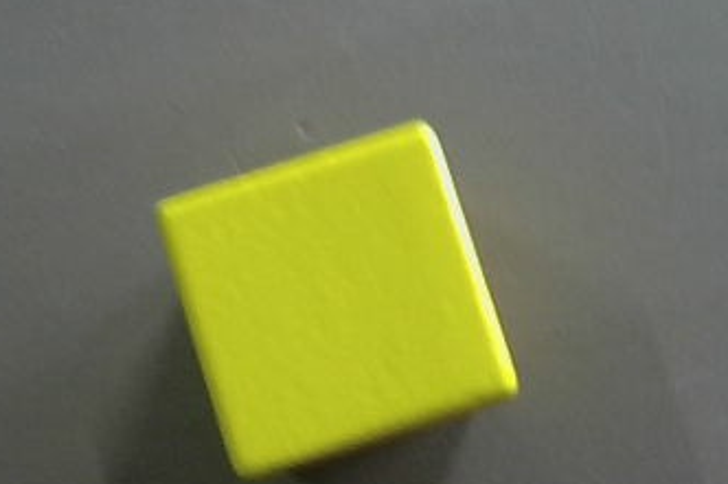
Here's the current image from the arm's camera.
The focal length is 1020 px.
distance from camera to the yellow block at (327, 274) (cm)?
16.9 centimetres from the camera.
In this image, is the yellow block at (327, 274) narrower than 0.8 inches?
No
